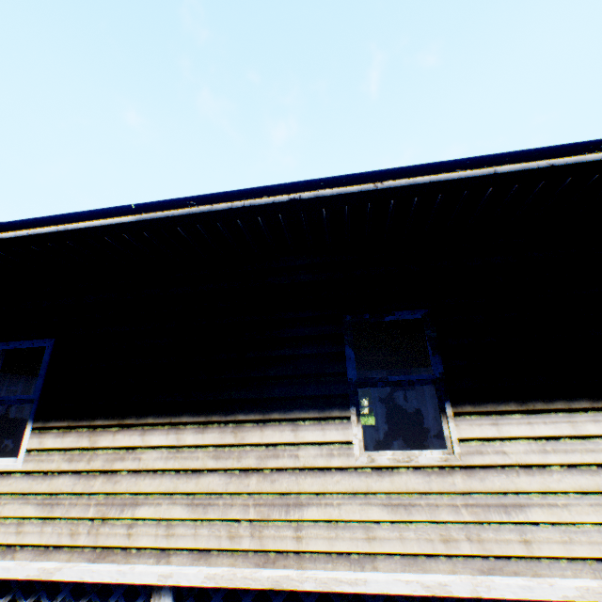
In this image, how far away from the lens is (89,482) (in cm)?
344

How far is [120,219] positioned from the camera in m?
3.12

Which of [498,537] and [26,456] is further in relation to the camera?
[26,456]

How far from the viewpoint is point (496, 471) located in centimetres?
289

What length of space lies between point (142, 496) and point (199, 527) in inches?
29.3

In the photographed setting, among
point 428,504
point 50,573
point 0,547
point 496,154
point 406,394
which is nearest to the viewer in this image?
point 496,154

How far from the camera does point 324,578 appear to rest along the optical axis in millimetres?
2721

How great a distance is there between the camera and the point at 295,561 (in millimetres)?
2885

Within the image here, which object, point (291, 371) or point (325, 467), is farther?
point (291, 371)

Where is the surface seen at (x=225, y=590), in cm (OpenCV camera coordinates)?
(-74, 284, 296)

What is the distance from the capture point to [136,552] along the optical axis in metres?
3.12

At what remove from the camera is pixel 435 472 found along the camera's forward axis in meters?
2.96

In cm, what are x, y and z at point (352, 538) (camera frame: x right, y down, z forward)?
(49, 227, 288)

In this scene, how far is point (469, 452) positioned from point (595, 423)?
122 centimetres

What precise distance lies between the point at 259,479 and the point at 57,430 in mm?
2629

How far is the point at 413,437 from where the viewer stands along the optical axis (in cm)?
1187

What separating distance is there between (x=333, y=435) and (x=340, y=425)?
0.42ft

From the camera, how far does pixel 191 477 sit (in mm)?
3291

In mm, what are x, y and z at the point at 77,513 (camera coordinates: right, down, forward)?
(-2479, 2354, 3340)

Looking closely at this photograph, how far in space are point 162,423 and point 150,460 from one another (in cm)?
40

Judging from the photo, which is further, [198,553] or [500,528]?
[198,553]

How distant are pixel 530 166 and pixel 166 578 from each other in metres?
5.05

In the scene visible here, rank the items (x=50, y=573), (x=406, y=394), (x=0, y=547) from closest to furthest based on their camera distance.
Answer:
1. (x=50, y=573)
2. (x=0, y=547)
3. (x=406, y=394)
